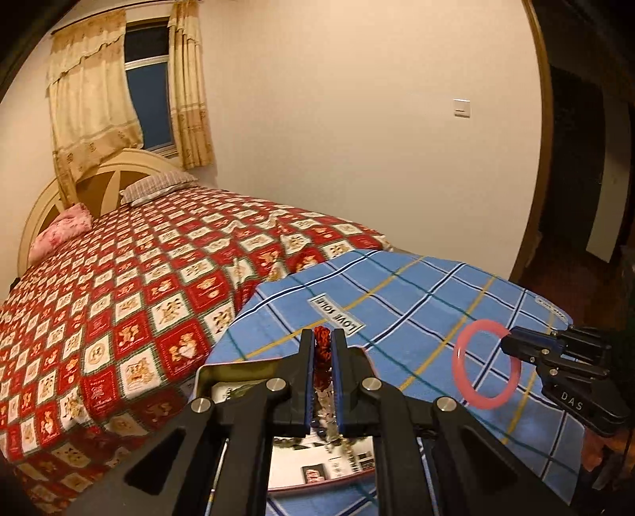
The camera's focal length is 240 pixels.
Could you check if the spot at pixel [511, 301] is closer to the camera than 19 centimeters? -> no
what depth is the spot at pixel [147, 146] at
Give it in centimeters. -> roughly 150.6 centimeters
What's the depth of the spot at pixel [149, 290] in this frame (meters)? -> roughly 0.452 meters
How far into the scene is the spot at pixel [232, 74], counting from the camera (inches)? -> roughly 68.8 inches
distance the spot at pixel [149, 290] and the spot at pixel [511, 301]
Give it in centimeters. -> roughly 75.0 centimeters
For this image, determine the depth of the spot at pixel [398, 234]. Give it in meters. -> roughly 1.515 meters
